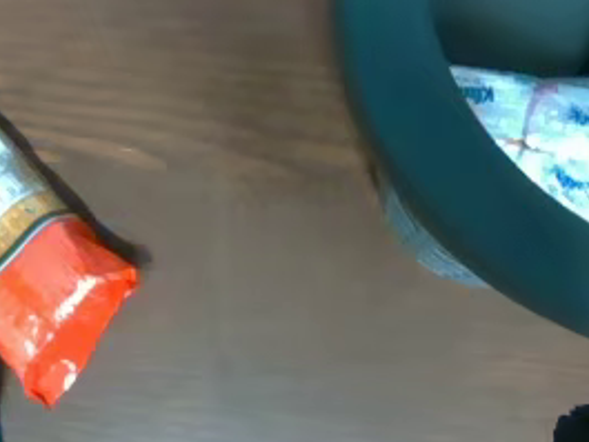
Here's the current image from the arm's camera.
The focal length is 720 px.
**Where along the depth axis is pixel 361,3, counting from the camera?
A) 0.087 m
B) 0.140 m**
B)

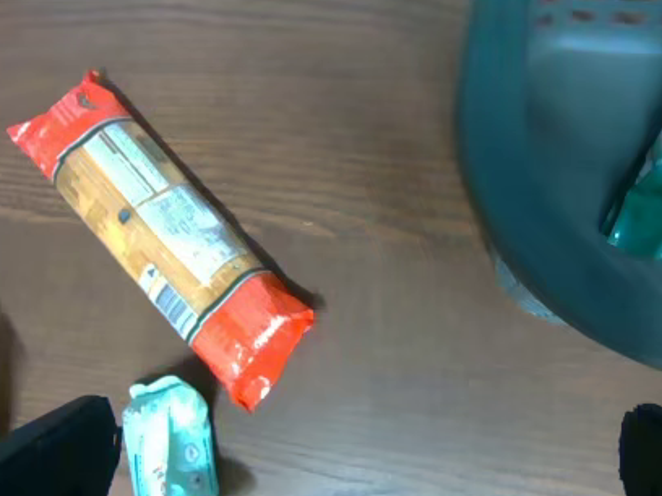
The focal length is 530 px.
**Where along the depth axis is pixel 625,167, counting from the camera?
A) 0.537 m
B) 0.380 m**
B)

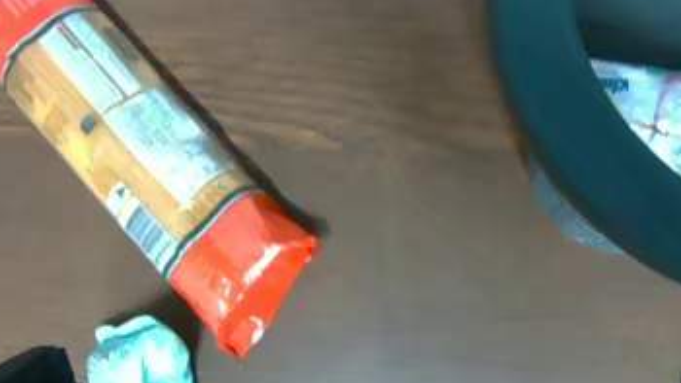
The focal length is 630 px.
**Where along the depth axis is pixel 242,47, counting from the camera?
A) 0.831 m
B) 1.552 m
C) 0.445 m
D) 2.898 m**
C)

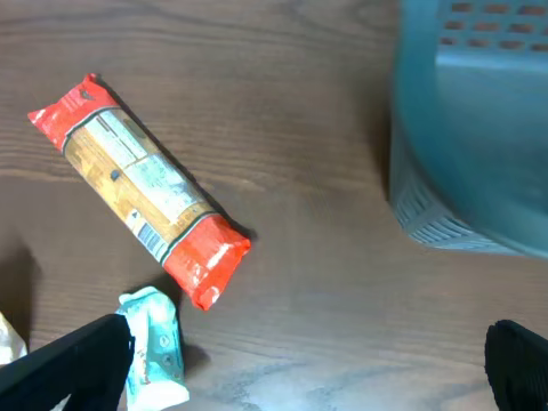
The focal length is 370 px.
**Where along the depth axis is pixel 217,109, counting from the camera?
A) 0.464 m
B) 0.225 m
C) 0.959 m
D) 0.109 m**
A)

